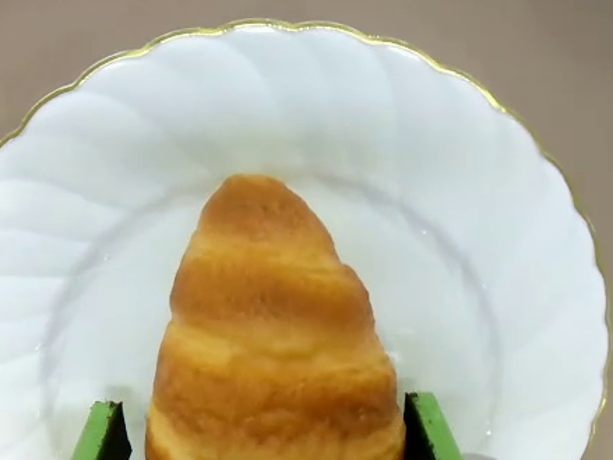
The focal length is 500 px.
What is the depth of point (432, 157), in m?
0.12
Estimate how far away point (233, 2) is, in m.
0.13
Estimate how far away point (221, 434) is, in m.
0.11
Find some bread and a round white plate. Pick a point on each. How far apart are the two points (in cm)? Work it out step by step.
Bread: pixel (275, 387), depth ~ 10.8 cm
Round white plate: pixel (42, 176), depth ~ 13.0 cm
Gap in the image plane ~ 8.1 cm
Depth gap = 13.0 - 10.8 = 2.2 cm
Straight-line distance = sqrt(gap in the image plane**2 + depth gap**2) = sqrt(8.1**2 + 2.2**2) = 8.4 cm
